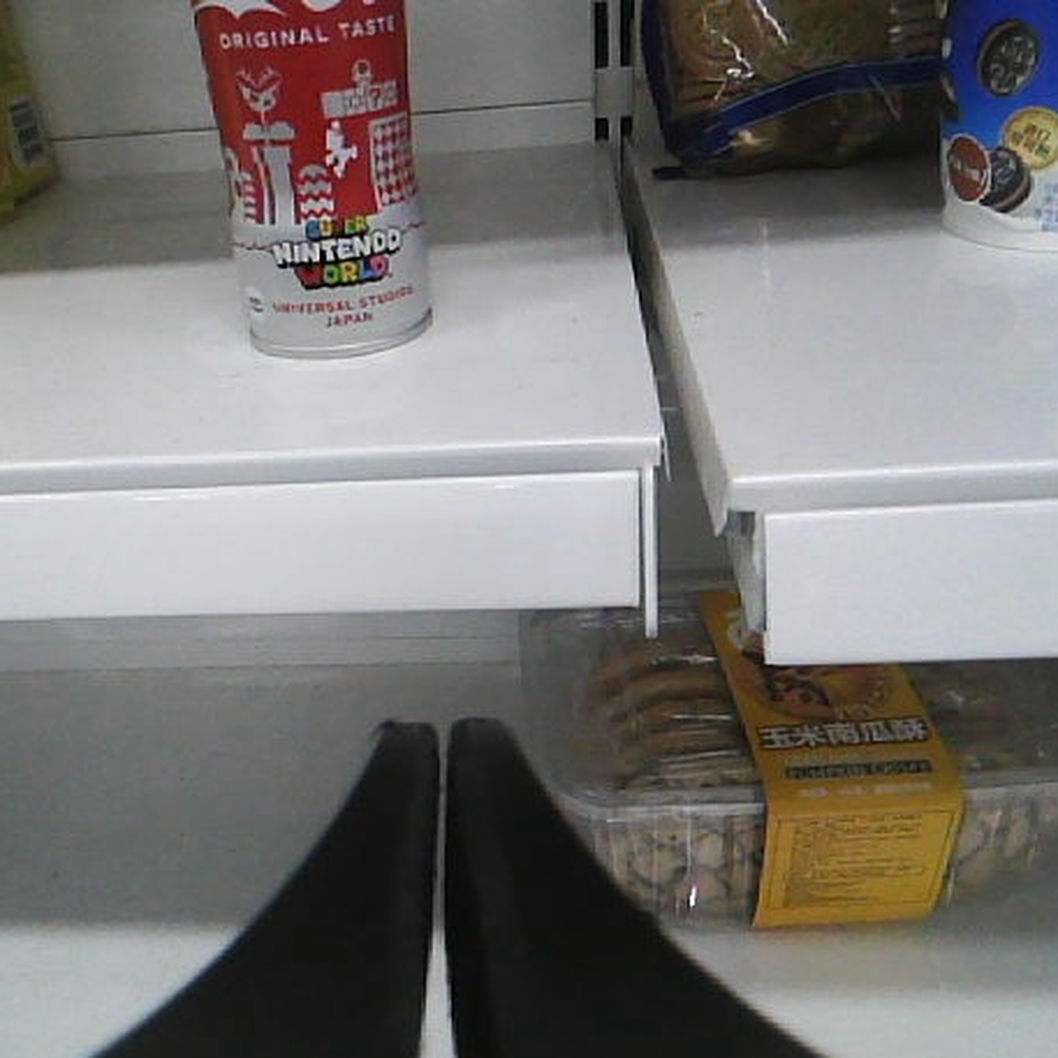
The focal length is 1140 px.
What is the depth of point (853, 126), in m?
0.421
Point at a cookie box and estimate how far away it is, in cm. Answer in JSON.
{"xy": [642, 758], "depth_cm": 47.2}
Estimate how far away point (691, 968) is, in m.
0.074
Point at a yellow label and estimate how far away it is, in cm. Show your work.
Pixel: (864, 797)
Endpoints: (758, 764), (936, 733)
Apparent size = √((936 − 758)² + (764 − 733)²) = 181 px
True size ≈ 7.3 cm
Depth = focal length × true size ÷ apparent size = 1140 × 7.3 ÷ 181 = 46.0 cm
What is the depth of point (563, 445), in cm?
24.4
